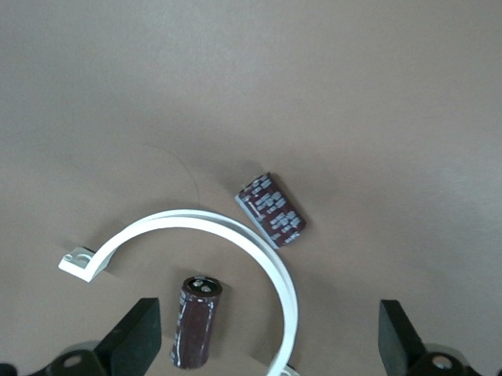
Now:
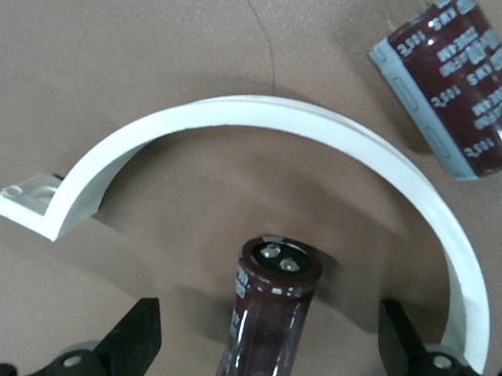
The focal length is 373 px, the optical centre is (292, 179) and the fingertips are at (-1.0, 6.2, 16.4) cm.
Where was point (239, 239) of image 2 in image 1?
[182, 278]
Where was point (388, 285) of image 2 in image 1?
[256, 297]
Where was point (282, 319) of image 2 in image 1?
[202, 314]
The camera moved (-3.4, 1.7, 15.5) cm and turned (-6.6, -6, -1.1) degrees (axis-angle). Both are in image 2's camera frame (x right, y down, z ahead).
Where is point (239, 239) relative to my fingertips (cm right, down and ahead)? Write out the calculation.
Same point in image 1: (182, 278)
Lens distortion: small, but the point shifts too little to triangulate reliably
Depth ≈ 14.8 cm
Right of the camera = (x − centre x) × depth ÷ focal length = (239 − 292) × 14.8 ÷ 373 = -2.1 cm
Down from the camera = (y − centre y) × depth ÷ focal length = (239 − 179) × 14.8 ÷ 373 = 2.4 cm
From the fingertips = (right, down, depth) − fingertips = (-2.1, 2.4, 14.8) − (-1.0, 6.2, 16.4) = (-1.1, -3.8, -1.6) cm
Between the fingers? no
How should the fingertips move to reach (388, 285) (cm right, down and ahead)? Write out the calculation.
Same point in image 1: (256, 297)
Lens distortion: small
Corrected for the turn = (256, 297) rotated by (6.6, 6, 1.1) degrees = (294, 250)
Shift in x = 294 − 388 = -94 px
Pixels from centre = 294 − 292 = 2 px
Depth = (focal length × move right − pixels from centre × move ahead) ÷ shift = (373 × (-3.4) − 2 × 15.5) ÷ (-94) = (-1268.2 − 31) ÷ (-94) = -1299.2 ÷ (-94) = 13.8 cm
Right of the camera = (x − centre x) × depth ÷ focal length = (388 − 292) × 13.8 ÷ 373 = 3.6 cm
Down from the camera = (y − centre y) × depth ÷ focal length = (285 − 179) × 13.8 ÷ 373 = 3.9 cm
From the fingertips = (right, down, depth) − fingertips = (3.6, 3.9, 13.8) − (-1.0, 6.2, 16.4) = (4.6, -2.3, -2.6) cm
Between the fingers? no
